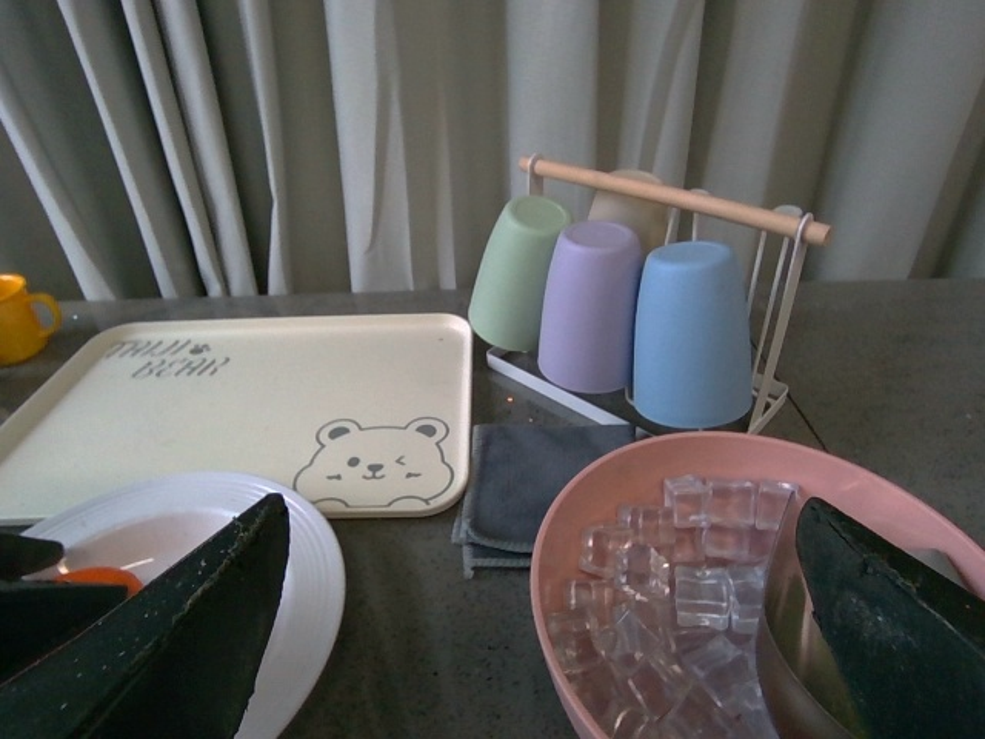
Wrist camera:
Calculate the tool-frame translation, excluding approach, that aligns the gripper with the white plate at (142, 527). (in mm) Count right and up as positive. [-223, -196]
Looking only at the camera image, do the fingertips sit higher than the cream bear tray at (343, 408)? no
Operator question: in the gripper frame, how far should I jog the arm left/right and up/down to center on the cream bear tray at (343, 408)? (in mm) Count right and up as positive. [-132, -208]
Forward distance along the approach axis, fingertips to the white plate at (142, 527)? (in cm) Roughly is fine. 20
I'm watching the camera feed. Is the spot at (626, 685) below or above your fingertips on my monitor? below
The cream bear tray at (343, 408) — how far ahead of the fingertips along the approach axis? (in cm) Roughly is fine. 35
